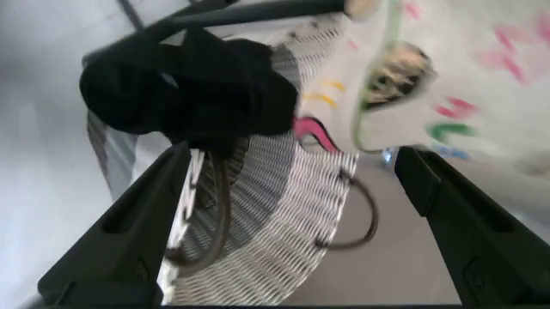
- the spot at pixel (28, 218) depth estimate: 22.5 inches
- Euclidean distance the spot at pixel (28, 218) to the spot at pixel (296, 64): 24.9 inches
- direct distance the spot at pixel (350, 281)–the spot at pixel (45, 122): 38.6 inches
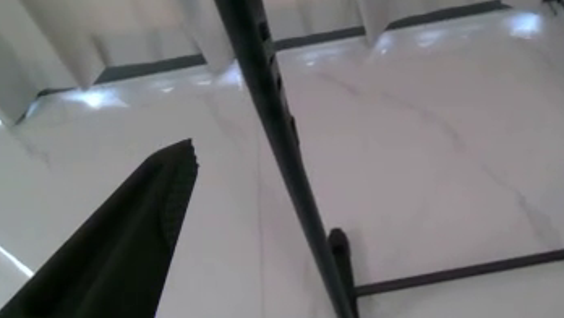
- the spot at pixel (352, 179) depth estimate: 42.1 inches
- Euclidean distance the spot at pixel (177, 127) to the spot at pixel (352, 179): 17.7 inches
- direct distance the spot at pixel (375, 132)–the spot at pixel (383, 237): 10.6 inches
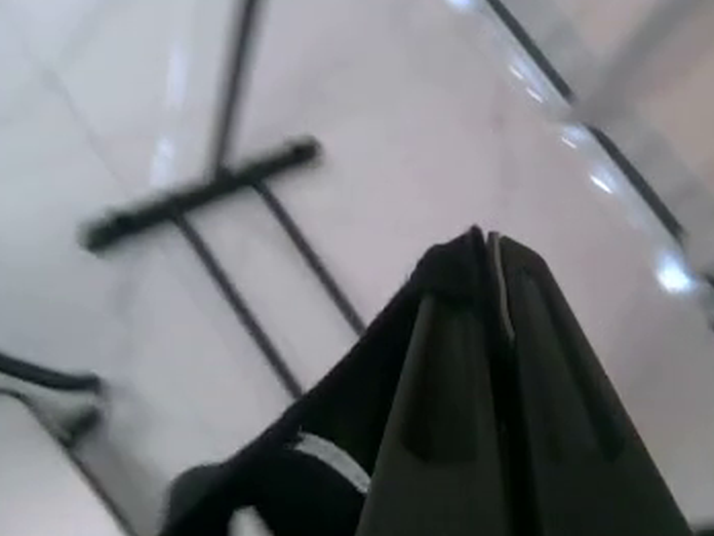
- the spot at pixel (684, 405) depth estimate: 46.5 inches
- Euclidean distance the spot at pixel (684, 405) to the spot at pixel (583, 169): 20.1 inches
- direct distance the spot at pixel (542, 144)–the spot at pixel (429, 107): 9.9 inches
